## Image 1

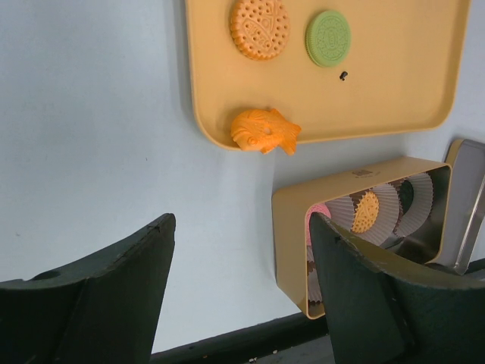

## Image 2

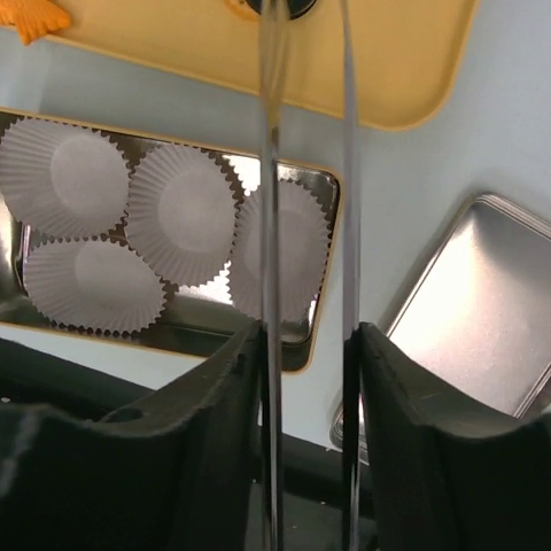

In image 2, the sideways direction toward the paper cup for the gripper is left.
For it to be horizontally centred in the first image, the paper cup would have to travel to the left.
